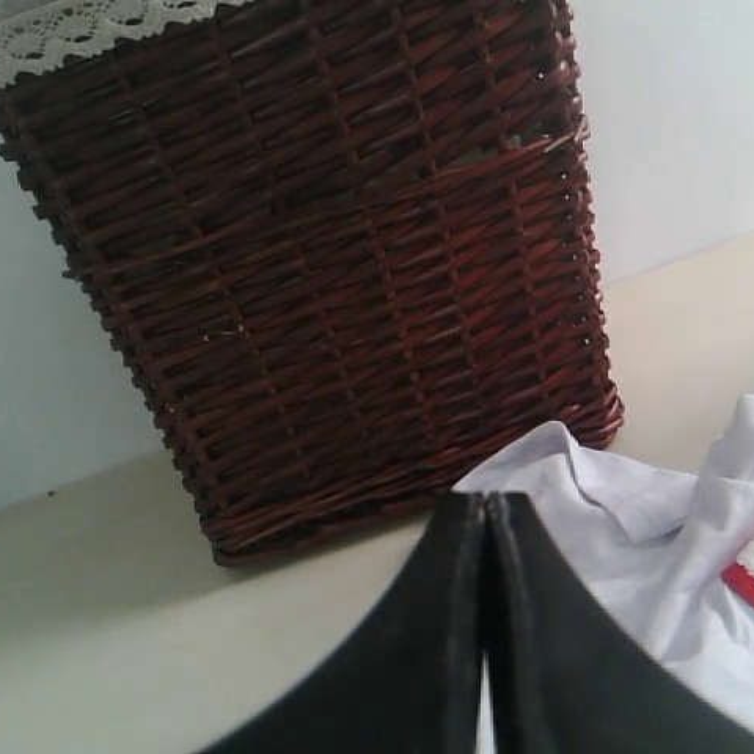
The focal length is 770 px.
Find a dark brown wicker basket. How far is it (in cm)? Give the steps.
Location: (316, 204)
Edge pixels: (106, 331), (584, 168)
Size in the image = √((584 − 106)² + (331 − 168)²) = 505 px
Physical size ≈ 27.0 cm
Distance from the camera = focal length × physical size / size in the image = 770 × 27.0 / 505 = 41.2 cm
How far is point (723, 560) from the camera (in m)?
0.395
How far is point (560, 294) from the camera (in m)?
0.455
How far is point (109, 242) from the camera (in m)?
0.389
